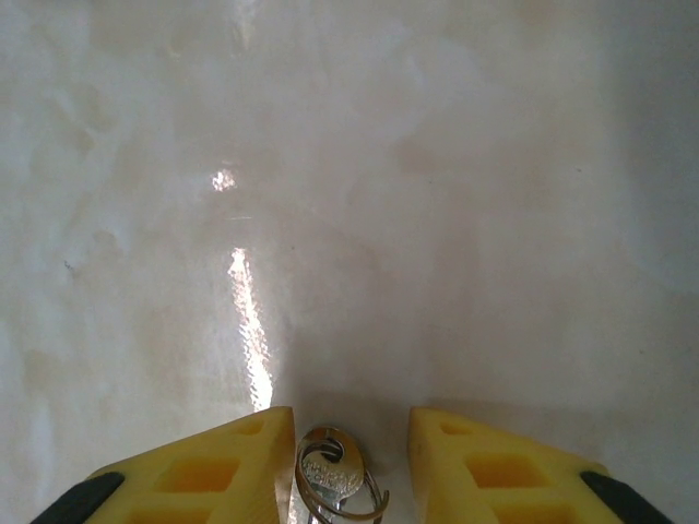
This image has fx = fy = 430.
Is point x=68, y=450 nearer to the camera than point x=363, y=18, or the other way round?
point x=363, y=18
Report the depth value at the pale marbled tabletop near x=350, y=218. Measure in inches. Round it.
4
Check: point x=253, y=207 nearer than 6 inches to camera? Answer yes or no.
Yes
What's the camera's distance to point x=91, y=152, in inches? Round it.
4
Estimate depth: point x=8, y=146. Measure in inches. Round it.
4
